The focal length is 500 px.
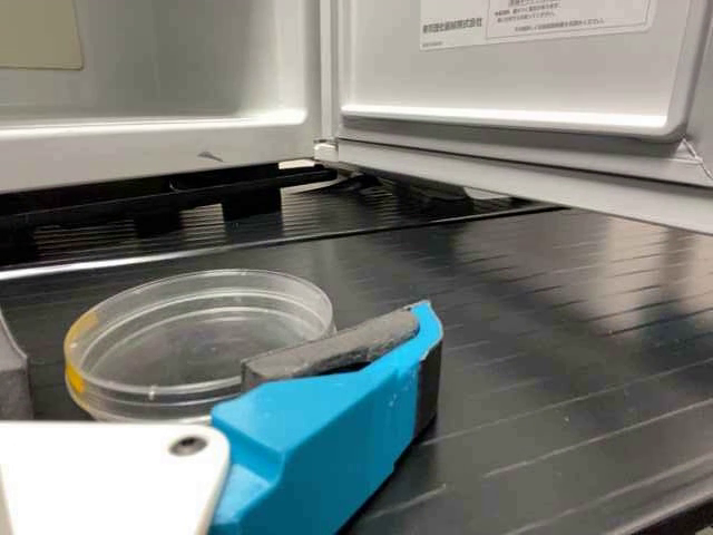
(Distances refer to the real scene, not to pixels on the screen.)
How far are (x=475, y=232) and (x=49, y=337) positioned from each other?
0.897ft

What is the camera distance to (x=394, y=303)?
25.7cm

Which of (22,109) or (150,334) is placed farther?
(22,109)

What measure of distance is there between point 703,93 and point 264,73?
0.367 metres

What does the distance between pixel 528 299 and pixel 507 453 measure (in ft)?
0.397

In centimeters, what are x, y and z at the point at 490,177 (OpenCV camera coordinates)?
(8.6, -5.4, 31.5)

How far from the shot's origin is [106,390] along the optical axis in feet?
0.520

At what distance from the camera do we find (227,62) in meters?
0.516

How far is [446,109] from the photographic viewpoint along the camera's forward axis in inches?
13.12

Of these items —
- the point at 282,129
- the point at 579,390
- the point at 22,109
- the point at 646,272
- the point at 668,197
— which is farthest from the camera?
the point at 22,109

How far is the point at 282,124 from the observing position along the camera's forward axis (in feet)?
1.444

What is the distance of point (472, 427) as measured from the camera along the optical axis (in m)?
0.167

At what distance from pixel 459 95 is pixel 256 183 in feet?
0.603

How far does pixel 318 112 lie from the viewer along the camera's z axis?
454 millimetres

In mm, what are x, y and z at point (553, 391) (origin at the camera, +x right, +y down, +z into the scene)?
(74, 47, 186)

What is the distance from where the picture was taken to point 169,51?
0.591 m

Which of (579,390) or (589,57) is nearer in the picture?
(579,390)

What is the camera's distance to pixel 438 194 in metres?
0.440

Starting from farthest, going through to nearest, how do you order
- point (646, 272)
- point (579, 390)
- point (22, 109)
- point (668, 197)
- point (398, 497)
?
point (22, 109) > point (646, 272) > point (668, 197) > point (579, 390) > point (398, 497)

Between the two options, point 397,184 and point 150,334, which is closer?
point 150,334

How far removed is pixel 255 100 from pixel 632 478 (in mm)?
453

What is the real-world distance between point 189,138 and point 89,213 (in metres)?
0.090

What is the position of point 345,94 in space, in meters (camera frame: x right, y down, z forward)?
(-0.006, -0.141, 0.418)
